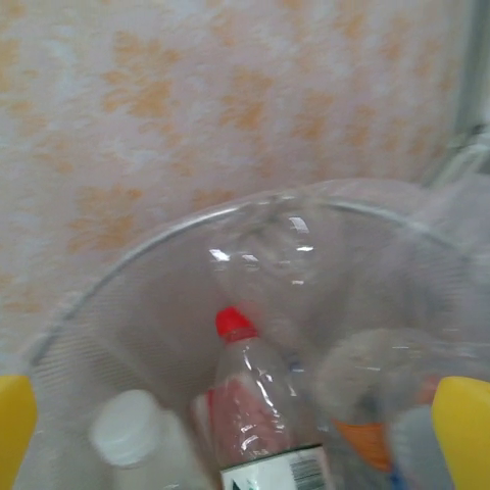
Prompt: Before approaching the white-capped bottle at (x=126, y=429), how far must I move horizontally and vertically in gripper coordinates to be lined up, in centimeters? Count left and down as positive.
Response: (6.0, 12.0)

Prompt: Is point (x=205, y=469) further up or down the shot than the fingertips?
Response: Down.

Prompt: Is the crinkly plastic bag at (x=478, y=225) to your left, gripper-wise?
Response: No.

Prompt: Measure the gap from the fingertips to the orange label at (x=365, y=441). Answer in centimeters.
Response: 17.5

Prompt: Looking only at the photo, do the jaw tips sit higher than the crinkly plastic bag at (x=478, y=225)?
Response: No.

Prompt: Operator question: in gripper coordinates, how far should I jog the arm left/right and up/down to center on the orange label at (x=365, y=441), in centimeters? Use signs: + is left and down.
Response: (-7.7, 12.9)

